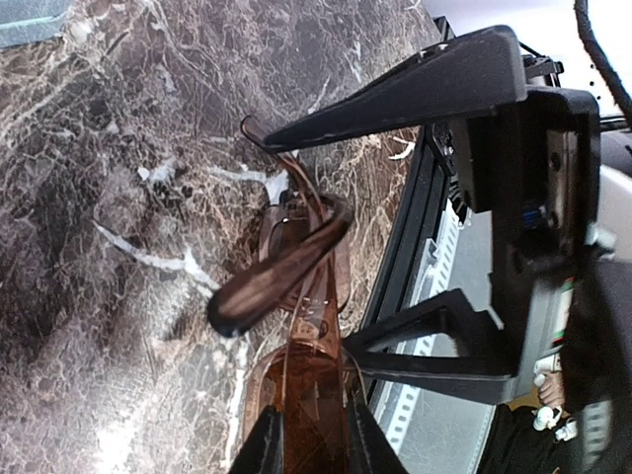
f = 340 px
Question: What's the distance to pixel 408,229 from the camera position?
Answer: 29.2 cm

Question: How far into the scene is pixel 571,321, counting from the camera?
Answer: 9.7 cm

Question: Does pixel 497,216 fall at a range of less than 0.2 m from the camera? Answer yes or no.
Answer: Yes

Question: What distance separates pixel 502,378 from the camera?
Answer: 11.2 cm

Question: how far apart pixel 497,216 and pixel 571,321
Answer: 5.2 cm

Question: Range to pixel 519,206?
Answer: 10.3 cm

